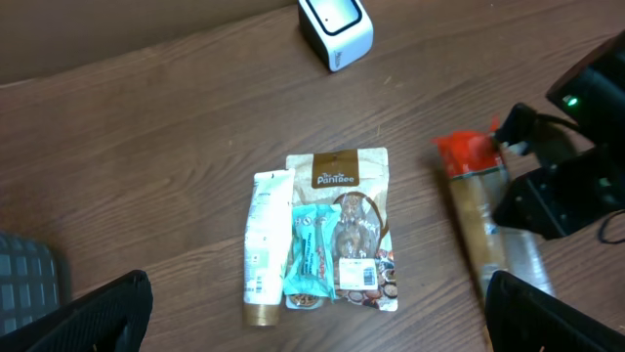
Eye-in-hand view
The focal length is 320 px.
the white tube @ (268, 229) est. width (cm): 6.3
